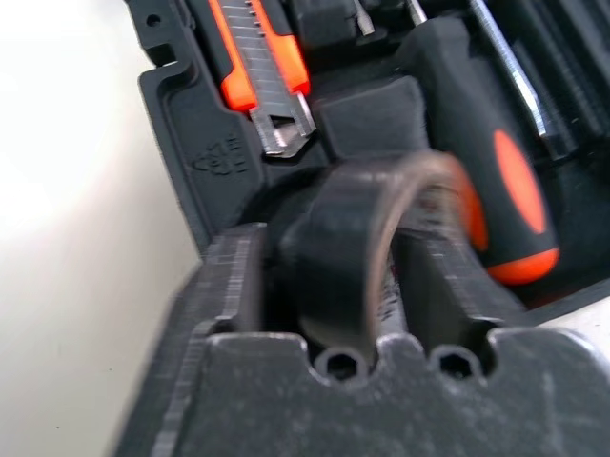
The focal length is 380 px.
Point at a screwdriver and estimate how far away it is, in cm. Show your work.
Location: (253, 48)
Endpoints: (220, 85), (302, 59)
Size in the image = √((302 − 220)² + (85 − 59)²) = 86 px
Actual size ≈ 2.8 cm
Distance = focal length × actual size ÷ size in the image = 380 × 2.8 ÷ 86 = 12.4 cm
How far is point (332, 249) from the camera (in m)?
0.076
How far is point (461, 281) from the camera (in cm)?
6.7
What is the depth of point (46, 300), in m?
0.129
